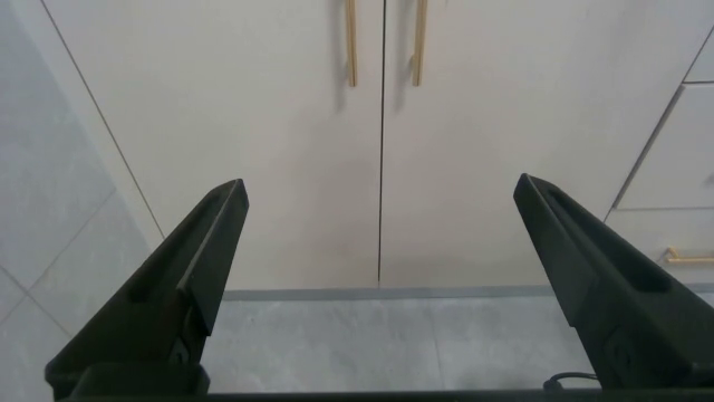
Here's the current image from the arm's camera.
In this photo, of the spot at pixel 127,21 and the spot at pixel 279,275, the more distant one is the spot at pixel 279,275.
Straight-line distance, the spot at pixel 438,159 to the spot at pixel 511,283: 0.371m.
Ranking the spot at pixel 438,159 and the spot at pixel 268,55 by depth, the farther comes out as the spot at pixel 438,159.
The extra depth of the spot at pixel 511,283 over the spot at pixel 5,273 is 0.356m.
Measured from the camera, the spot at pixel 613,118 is 0.527m away.
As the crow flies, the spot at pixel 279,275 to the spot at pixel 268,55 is 0.446m.
